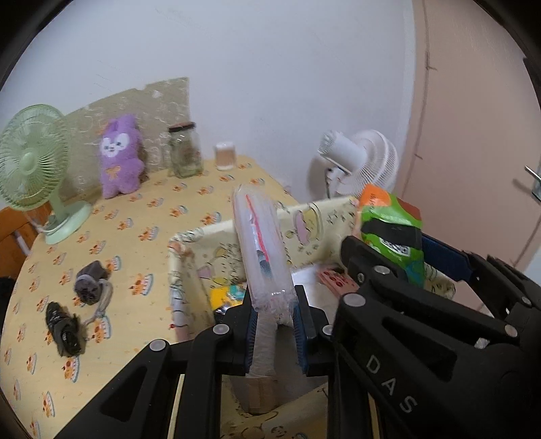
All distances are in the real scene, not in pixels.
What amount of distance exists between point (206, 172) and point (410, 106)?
3.454 ft

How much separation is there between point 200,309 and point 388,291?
0.132 meters

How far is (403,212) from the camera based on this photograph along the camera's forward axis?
5.08 inches

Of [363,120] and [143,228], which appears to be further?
[363,120]

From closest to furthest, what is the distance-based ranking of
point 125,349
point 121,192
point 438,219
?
point 125,349, point 121,192, point 438,219

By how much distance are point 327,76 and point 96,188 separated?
88.3cm

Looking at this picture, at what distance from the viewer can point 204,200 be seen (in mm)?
409

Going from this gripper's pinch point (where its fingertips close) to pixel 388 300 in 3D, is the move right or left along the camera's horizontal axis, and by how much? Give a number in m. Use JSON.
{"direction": "right", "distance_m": 0.045}

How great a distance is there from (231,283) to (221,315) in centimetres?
3.9

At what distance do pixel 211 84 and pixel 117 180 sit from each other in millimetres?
380

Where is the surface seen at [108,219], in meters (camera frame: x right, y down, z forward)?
(-0.369, -0.039, 0.358)

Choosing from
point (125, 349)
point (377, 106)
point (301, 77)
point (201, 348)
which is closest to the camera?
point (201, 348)

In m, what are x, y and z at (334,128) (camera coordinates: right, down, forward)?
(0.249, -0.437, 0.732)

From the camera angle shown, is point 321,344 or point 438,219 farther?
point 438,219

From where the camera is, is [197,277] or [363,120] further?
[363,120]

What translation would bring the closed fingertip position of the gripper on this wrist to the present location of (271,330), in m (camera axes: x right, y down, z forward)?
(-0.001, 0.042, 0.027)

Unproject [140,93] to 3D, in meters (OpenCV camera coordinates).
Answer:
(-0.373, -0.406, 0.393)

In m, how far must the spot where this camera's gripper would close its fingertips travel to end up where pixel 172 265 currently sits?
0.073

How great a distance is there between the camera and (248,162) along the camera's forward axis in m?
0.583

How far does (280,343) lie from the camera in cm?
18.1

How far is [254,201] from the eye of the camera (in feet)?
0.454

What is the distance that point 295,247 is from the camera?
21.7 cm

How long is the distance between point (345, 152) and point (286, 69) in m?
0.345

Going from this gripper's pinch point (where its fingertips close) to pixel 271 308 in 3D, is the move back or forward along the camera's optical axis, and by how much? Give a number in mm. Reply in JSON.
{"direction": "back", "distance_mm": 39}

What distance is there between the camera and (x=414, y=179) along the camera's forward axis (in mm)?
915

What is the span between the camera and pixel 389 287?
69 millimetres

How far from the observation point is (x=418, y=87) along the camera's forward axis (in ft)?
2.126
